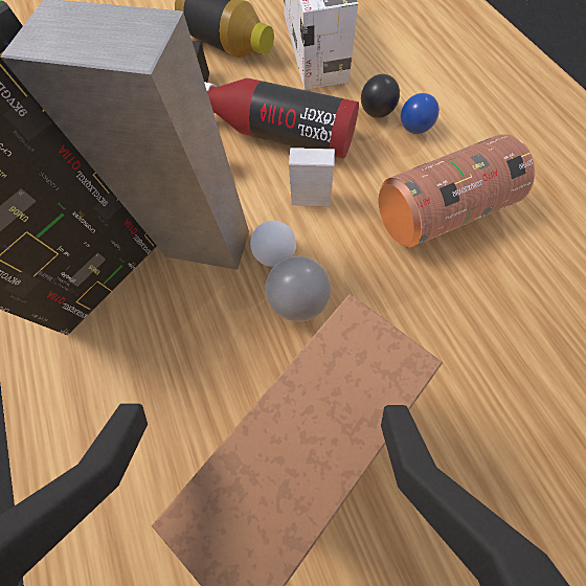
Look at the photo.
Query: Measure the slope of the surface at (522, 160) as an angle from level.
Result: 23 degrees
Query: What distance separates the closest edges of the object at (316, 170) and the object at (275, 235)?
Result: 3.9 centimetres
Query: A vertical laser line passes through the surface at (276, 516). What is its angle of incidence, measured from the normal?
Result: 0 degrees
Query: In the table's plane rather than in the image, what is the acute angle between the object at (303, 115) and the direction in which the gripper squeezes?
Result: 19 degrees
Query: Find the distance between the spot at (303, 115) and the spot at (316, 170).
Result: 7.4 centimetres
